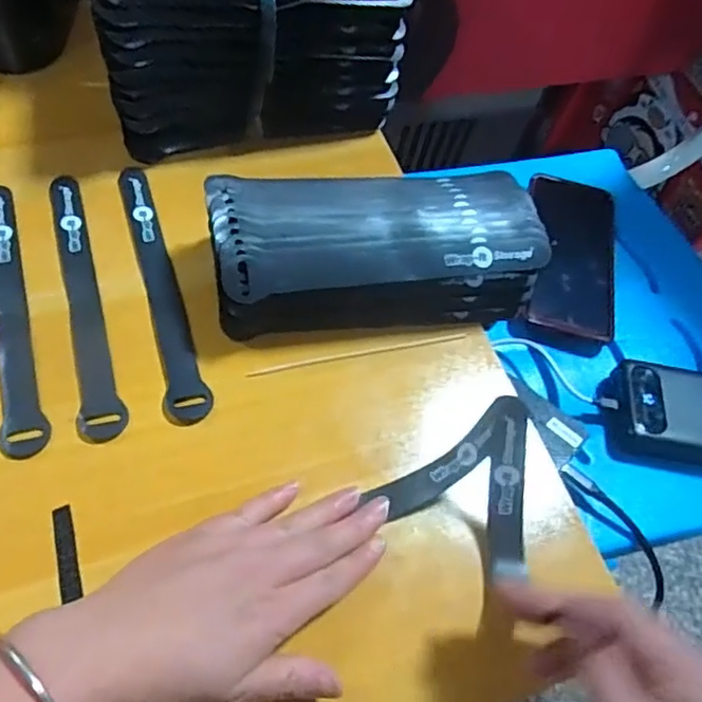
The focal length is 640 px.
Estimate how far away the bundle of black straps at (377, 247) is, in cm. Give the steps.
Edges: (213, 260), (547, 236)
Actual size parallel to the image plane ≈ 21.5 cm
Size in the image = sqrt((547 - 213)^2 + (260 - 236)^2) = 335 px
Depth = focal length * actual size / size in the image = 640 * 21.5 / 335 = 41.1 cm
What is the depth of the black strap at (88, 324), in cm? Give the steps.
Edges: (71, 177), (103, 442)
Actual size parallel to the image plane ≈ 16.8 cm
Size in the image = sqrt((103 - 71)^2 + (442 - 177)^2) = 267 px
Depth = focal length * actual size / size in the image = 640 * 16.8 / 267 = 40.3 cm
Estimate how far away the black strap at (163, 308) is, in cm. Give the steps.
Edges: (141, 168), (192, 424)
Actual size parallel to the image plane ≈ 16.9 cm
Size in the image = sqrt((192 - 141)^2 + (424 - 168)^2) = 261 px
Depth = focal length * actual size / size in the image = 640 * 16.9 / 261 = 41.4 cm
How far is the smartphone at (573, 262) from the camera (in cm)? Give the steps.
Edges: (572, 181), (567, 334)
Actual size parallel to the image plane ≈ 13.9 cm
Size in the image = sqrt((572 - 567)^2 + (334 - 181)^2) = 153 px
Depth = focal length * actual size / size in the image = 640 * 13.9 / 153 = 58.1 cm
